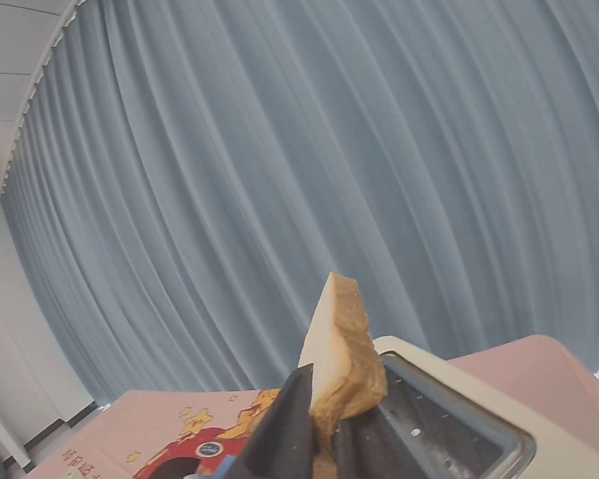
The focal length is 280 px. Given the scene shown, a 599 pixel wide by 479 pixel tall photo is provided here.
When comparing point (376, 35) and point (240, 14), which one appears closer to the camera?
point (376, 35)

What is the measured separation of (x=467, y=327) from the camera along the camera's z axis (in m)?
0.81

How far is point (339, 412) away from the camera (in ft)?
0.21

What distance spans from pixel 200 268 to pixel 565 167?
4.505 ft

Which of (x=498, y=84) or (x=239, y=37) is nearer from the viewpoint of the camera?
(x=498, y=84)

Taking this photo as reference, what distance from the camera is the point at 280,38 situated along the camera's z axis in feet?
2.59

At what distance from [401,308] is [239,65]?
1007 millimetres

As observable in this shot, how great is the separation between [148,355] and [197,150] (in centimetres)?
141.8

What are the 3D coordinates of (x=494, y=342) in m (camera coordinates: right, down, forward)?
(0.676, 0.370, 0.797)

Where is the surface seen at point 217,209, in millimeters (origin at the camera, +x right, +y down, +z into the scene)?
(-326, -116, 1084)

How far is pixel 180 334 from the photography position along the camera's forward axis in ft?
4.61

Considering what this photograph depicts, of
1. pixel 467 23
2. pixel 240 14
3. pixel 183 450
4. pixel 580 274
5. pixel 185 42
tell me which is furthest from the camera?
pixel 185 42

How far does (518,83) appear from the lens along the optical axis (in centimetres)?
56.2

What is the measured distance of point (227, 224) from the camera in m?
1.09

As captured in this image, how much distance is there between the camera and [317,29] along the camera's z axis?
2.437 ft

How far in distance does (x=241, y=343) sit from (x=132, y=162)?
964 millimetres

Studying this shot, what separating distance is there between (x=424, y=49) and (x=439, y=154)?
321 millimetres

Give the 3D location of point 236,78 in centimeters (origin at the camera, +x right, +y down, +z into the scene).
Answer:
(-23.3, -56.4, 88.4)

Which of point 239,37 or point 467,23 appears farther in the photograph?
point 239,37

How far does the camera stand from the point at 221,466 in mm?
359

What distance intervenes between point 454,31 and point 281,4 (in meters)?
0.56

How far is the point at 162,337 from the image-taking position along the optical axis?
152.3 centimetres

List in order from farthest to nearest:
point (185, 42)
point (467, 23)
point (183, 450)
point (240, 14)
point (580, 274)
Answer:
point (185, 42) → point (240, 14) → point (580, 274) → point (467, 23) → point (183, 450)
